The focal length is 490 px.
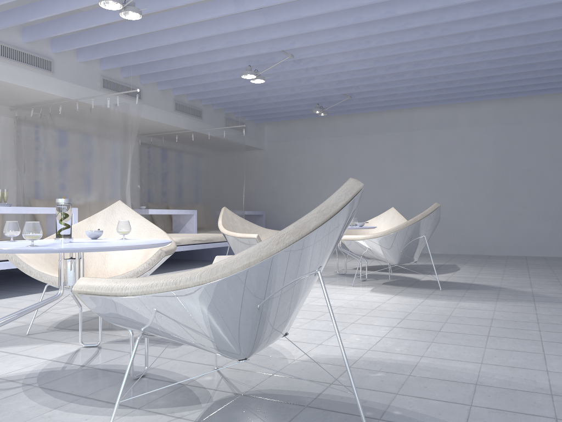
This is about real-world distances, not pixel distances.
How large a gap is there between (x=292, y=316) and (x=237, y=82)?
18.4 ft

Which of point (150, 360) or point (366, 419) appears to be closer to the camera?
point (366, 419)

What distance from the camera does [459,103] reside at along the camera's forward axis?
821 cm

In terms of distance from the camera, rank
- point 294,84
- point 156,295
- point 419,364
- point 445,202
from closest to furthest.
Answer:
point 156,295 < point 419,364 < point 294,84 < point 445,202

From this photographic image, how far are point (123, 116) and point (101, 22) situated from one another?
0.98 meters

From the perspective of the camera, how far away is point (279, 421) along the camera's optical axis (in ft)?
4.99

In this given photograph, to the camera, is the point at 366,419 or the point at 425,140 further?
the point at 425,140

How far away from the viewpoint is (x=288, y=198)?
9590 millimetres

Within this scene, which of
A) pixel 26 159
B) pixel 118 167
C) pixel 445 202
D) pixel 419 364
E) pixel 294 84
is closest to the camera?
pixel 419 364

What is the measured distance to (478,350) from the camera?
2306 mm

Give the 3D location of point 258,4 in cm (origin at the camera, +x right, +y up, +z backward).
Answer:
(-20, 179, -421)

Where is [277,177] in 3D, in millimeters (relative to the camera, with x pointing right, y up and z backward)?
(-71, 673, -9703)

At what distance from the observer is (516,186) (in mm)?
7821

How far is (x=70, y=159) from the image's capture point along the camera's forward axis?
5453 millimetres

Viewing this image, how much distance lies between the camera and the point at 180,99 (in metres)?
7.38

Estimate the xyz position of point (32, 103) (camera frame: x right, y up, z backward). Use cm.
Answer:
(-295, 128, -579)

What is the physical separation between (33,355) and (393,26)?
4.16 meters

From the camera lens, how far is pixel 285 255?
4.32 ft

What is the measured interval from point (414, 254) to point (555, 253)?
4.44m

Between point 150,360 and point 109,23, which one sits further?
point 109,23

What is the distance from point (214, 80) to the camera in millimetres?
6497

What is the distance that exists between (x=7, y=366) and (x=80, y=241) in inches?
24.0

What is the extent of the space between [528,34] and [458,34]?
0.67 metres
